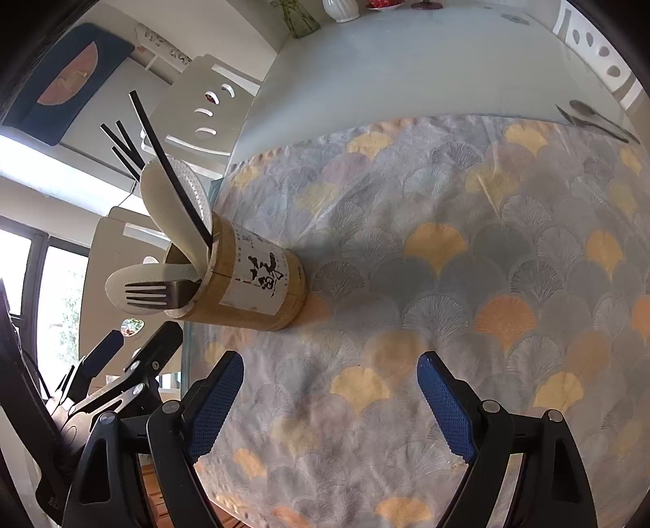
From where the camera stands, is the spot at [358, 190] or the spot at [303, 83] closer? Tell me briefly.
Looks like the spot at [358, 190].

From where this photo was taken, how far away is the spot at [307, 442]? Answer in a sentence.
That's 22.3 centimetres.

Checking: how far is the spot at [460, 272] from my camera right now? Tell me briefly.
Somewhere near 19.6 centimetres.

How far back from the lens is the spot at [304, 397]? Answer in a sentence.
Its depth is about 23.5 centimetres.

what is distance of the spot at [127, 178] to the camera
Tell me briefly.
Estimated at 62.5 centimetres.

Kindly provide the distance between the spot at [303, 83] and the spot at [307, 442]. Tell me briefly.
About 57.2 centimetres apart.

